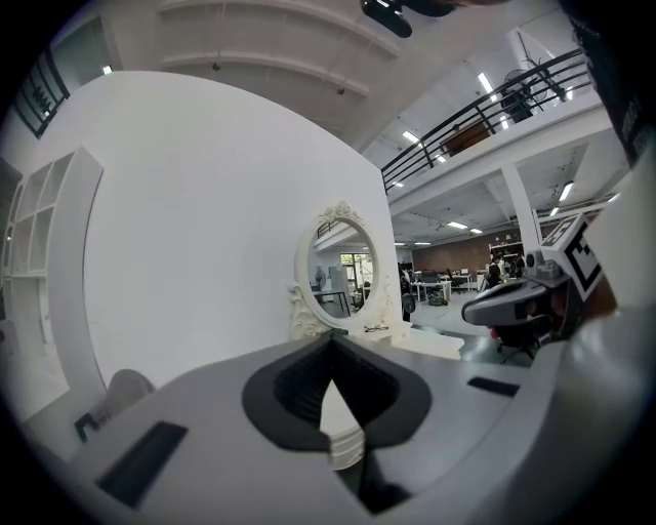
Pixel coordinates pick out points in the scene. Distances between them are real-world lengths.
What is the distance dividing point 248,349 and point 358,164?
138.2 cm

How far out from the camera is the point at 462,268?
209.16 inches

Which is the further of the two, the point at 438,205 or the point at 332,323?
the point at 438,205

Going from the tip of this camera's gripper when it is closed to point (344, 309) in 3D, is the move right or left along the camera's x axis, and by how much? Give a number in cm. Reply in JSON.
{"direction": "right", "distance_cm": 9.3}

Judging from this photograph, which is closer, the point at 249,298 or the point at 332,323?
the point at 249,298

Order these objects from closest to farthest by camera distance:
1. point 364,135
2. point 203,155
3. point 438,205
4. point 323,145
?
point 203,155
point 323,145
point 438,205
point 364,135

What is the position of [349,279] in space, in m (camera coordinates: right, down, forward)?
(0.129, 0.108, 0.925)

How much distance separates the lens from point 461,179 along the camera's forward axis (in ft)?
6.273

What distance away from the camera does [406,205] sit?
10.492 feet

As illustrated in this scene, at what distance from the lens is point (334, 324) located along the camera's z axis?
785 millimetres

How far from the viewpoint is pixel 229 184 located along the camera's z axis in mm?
662

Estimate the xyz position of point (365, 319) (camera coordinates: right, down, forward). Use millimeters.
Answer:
(224, 343, 874)

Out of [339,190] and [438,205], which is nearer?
[339,190]

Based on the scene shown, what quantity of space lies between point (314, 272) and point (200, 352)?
2.260 ft

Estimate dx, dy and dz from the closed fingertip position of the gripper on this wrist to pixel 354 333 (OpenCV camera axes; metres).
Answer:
(0.146, 0.368, 0.739)

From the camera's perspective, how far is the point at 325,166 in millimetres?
923

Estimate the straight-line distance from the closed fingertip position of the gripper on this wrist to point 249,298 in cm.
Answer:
67.4

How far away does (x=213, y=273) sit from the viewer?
0.606 meters

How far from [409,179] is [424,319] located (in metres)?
3.731

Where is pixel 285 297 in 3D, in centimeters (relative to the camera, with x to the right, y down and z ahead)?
(-20.5, 17.7, 73.1)

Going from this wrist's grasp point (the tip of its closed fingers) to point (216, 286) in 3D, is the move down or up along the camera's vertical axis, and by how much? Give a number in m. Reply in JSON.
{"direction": "down", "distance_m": 0.059}

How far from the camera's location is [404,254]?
619.7 centimetres

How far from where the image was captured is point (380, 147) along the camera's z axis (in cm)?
455.0

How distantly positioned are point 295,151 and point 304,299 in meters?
0.891

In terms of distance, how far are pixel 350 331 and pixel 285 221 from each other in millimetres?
688

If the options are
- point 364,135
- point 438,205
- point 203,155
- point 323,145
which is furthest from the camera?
point 364,135

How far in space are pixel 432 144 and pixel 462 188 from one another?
51.85 inches
